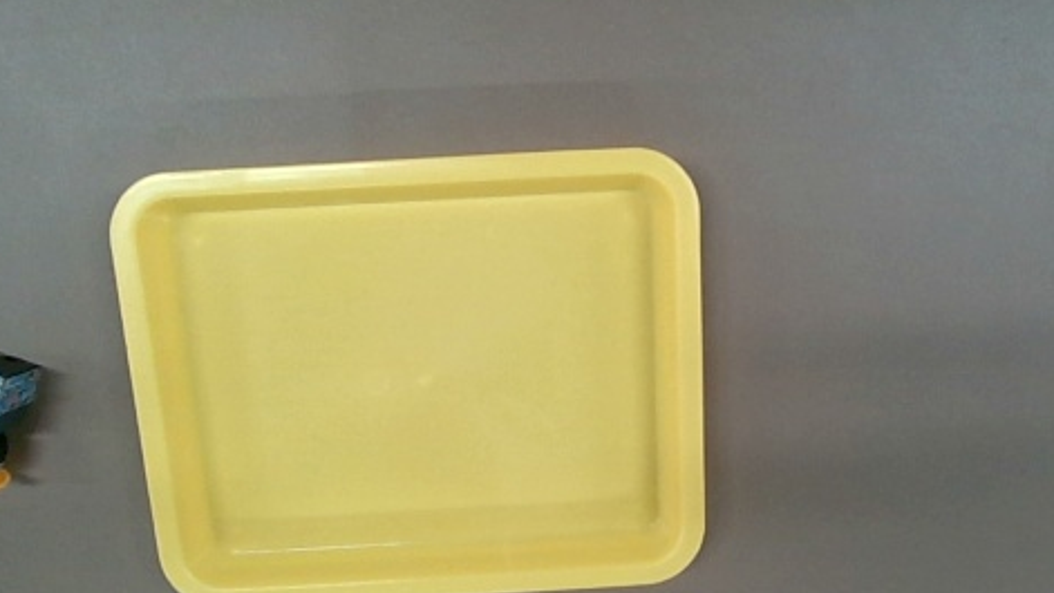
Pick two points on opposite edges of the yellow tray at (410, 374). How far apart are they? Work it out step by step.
Physical size ≈ 33.6 cm
Edge pixels: (132, 395), (704, 362)
Size in pixels = √((704 − 132)² + (395 − 362)²) = 573 px
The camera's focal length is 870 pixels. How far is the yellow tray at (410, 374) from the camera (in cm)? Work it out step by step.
Depth = focal length × physical size ÷ size in pixels = 870 × 33.6 ÷ 573 = 51.0 cm
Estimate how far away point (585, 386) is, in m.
0.540
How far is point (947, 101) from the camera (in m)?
0.513
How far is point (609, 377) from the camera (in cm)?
53.9
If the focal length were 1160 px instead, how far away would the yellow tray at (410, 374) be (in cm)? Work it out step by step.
Depth = focal length × physical size ÷ size in pixels = 1160 × 33.6 ÷ 573 = 68.0 cm
